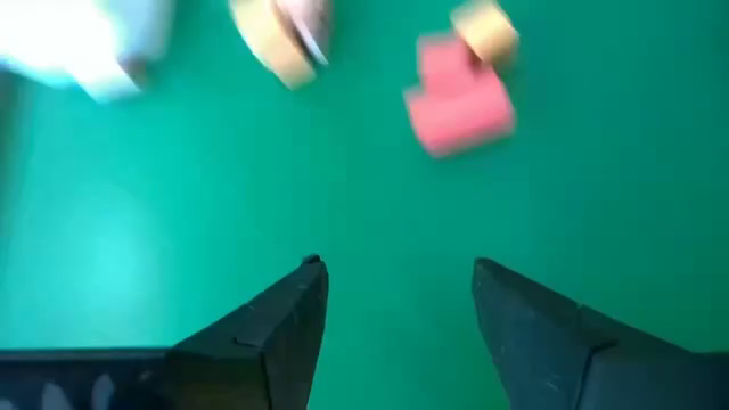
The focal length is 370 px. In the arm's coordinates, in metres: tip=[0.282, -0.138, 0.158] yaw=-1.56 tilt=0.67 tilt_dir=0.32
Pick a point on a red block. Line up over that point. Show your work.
Red block: at (459, 120)
Where the gripper would land: (438, 298)
Gap right in the picture ≈ 0.024 m
Gap up in the picture ≈ 0.122 m
Picture right, in the arm's axes = (cos(yaw), sin(yaw)) = (cos(-1.56), sin(-1.56)) = (0.011, -1.000)
Picture up, in the arm's axes = (-sin(yaw), cos(yaw)) = (1.000, 0.011)
Move = gap right × picture right + gap up × picture up = 0.024 × (0.011, -1.000) + 0.122 × (1.000, 0.011) = (0.122, -0.023) m
New position = tip + move = (0.282, -0.138) + (0.122, -0.023) = (0.404, -0.161) m
Length of the move = √(0.122² + (-0.023)²) = 0.124 m
Lined up to begin with (within 0.02 m)? 0.124 ≥ 0.02, so no
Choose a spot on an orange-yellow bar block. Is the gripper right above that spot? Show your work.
Orange-yellow bar block: at (262, 22)
Where the gripper would land: (438, 298)
Gap right in the picture ≈ -0.137 m
Gap up in the picture ≈ 0.238 m
Picture right, in the arm's axes = (cos(yaw), sin(yaw)) = (cos(-1.56), sin(-1.56)) = (0.011, -1.000)
Picture up, in the arm's axes = (-sin(yaw), cos(yaw)) = (1.000, 0.011)
Move = gap right × picture right + gap up × picture up = -0.137 × (0.011, -1.000) + 0.238 × (1.000, 0.011) = (0.236, 0.140) m
New position = tip + move = (0.282, -0.138) + (0.236, 0.140) = (0.518, 0.002) m
Length of the move = √(0.236² + 0.140²) = 0.274 m
Lined up (within 0.02 m)? 0.274 ≥ 0.02, so no
